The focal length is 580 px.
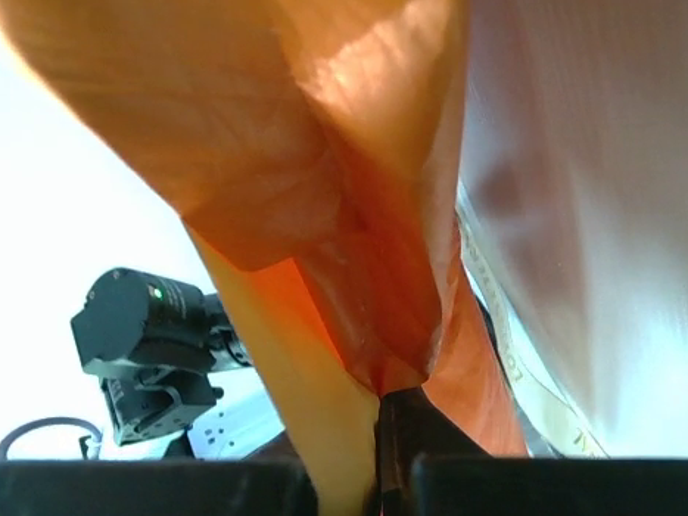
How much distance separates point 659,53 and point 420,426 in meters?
0.07

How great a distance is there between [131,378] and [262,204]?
324mm

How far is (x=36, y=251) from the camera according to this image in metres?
0.78

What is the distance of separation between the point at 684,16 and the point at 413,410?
0.07 metres

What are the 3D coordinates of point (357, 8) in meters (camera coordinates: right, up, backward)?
(0.002, 0.032, -0.076)

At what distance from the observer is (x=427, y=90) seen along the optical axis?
8.1 cm

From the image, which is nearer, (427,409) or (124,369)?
(427,409)

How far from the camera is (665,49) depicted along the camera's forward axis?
0.08 m

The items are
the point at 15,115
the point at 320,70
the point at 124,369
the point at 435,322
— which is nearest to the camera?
the point at 320,70

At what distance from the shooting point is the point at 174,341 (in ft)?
1.14

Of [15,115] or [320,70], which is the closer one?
[320,70]

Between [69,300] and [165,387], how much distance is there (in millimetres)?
483

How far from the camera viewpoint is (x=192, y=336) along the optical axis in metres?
0.36

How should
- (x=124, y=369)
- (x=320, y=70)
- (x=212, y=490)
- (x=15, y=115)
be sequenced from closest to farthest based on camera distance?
(x=212, y=490) < (x=320, y=70) < (x=124, y=369) < (x=15, y=115)

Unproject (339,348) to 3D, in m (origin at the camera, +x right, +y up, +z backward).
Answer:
(-0.001, -0.017, -0.106)

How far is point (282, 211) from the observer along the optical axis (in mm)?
96

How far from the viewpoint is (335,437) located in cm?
8.2

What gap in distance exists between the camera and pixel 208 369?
1.270ft

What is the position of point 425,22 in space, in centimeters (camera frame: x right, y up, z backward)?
(1.1, 3.1, -7.6)

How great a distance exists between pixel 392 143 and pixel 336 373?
40mm

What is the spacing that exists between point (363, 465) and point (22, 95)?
0.81 m

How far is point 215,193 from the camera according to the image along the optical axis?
9.0 centimetres

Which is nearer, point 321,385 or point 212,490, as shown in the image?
point 212,490
